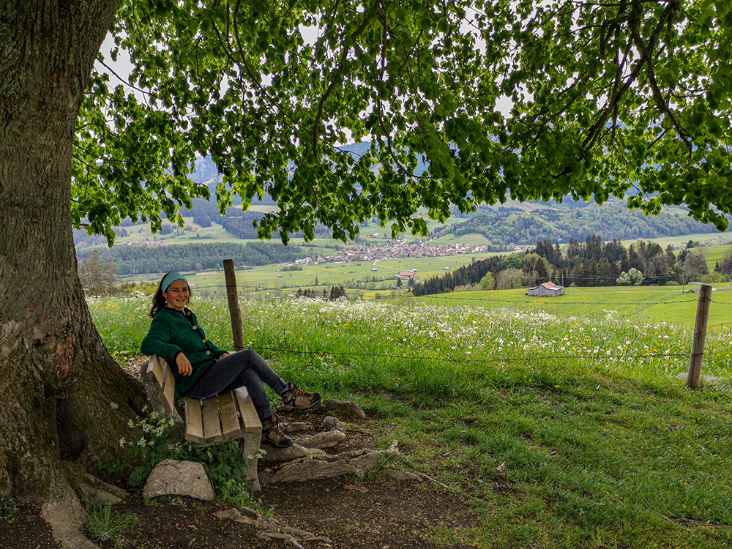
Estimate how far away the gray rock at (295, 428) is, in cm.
552.7
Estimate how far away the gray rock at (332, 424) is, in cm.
571.7
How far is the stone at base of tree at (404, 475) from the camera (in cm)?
462.1
